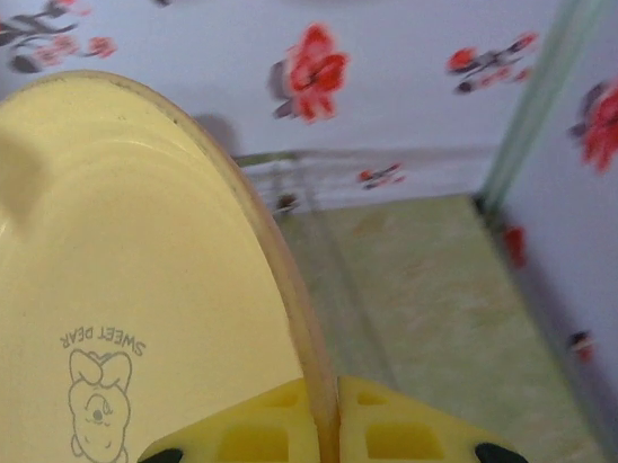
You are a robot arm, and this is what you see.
less depth (the spot at pixel (315,183) vs the spot at pixel (64,90)) = The spot at pixel (64,90).
the spot at pixel (565,404) ↔ the spot at pixel (149,314) distance = 50.1 cm.
farther item, the spot at pixel (494,415) vs the spot at pixel (433,151) = The spot at pixel (433,151).
nearer item, the spot at pixel (149,314) vs the spot at pixel (565,404) = The spot at pixel (149,314).
depth at the spot at pixel (155,317) = 13.5 cm.
